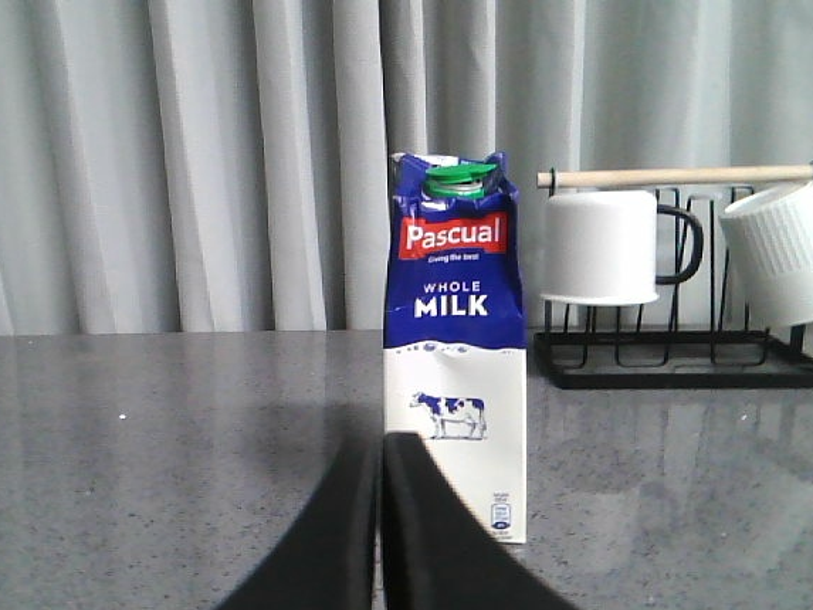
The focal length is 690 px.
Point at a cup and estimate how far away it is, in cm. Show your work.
Position in the image: (600, 233)
Opposite edges: (545, 248), (703, 248)
Size in the image = 703 - 545 = 158 px
Actual size ≈ 12.4 cm
Distance = focal length * actual size / size in the image = 690 * 12.4 / 158 = 54.2 cm
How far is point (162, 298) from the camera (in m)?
0.815
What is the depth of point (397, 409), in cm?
35.0
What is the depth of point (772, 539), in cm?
36.4
